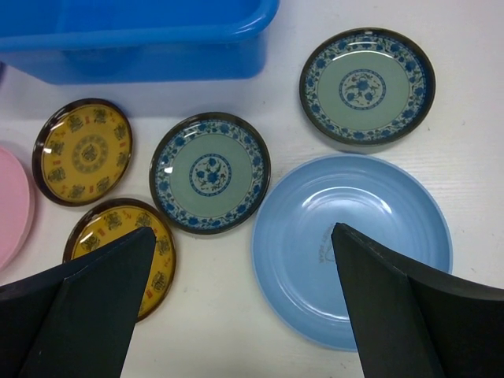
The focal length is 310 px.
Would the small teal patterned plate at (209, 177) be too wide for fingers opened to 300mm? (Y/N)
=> N
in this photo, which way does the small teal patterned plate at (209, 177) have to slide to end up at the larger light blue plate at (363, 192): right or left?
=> right
